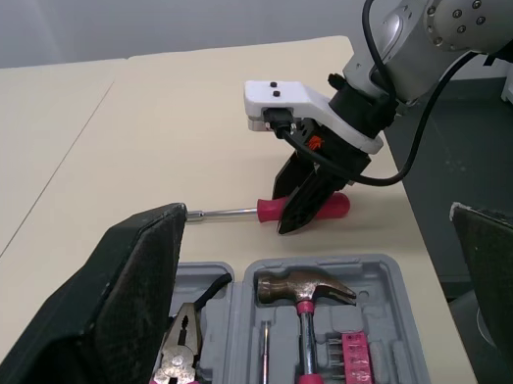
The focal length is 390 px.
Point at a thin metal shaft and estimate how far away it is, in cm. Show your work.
Location: (308, 341)
Edge pixels: (305, 312), (309, 373)
Apparent size = sqrt((309 - 305)**2 + (373 - 312)**2) = 61 px
Physical size ~ 3.9 cm
Distance = focal length * physical size / apparent size = 390 * 3.9 / 61 = 24.9 cm
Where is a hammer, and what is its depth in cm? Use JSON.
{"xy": [301, 287], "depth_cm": 28.6}
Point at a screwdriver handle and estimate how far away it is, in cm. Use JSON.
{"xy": [336, 207], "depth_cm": 34.7}
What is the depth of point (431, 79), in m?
0.279
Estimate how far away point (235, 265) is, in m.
0.321
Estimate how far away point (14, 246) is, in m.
0.363
